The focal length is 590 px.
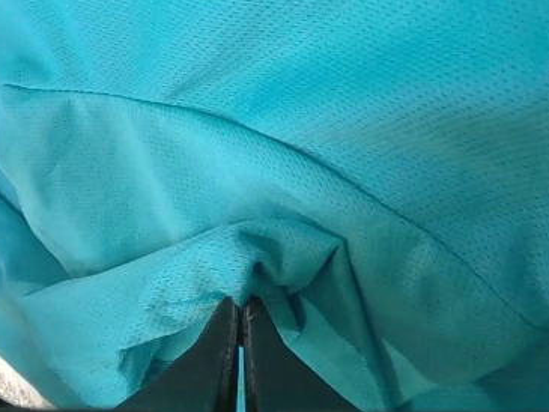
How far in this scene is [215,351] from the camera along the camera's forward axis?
10.3 centimetres

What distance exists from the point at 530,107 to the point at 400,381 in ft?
0.247

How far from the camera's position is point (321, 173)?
14.0 cm

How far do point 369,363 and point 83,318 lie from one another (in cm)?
9.6

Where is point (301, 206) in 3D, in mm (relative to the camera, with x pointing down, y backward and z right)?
(0, -146, 6)

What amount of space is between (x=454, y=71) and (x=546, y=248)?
0.125ft

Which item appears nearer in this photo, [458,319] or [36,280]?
[458,319]

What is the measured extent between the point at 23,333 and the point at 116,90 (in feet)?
0.460

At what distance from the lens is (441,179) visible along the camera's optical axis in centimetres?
12.4

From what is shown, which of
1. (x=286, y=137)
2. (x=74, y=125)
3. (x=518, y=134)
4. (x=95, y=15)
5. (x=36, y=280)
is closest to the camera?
(x=518, y=134)

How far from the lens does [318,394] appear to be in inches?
3.33

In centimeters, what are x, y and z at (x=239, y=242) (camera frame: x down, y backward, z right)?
(0.9, -14.8, -0.9)

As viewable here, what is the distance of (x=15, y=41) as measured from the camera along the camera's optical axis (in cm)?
19.7

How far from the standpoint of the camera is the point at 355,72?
0.422 feet

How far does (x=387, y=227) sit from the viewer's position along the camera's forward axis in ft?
0.438

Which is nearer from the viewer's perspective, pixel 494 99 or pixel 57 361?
pixel 494 99

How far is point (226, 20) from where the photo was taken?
14.2 centimetres

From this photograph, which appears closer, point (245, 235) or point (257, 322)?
point (257, 322)

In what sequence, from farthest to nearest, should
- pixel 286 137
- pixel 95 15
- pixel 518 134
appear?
1. pixel 95 15
2. pixel 286 137
3. pixel 518 134

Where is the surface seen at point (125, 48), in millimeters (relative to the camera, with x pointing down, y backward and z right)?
(-44, -165, -42)

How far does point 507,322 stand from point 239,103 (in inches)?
3.17

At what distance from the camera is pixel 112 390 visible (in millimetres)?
193
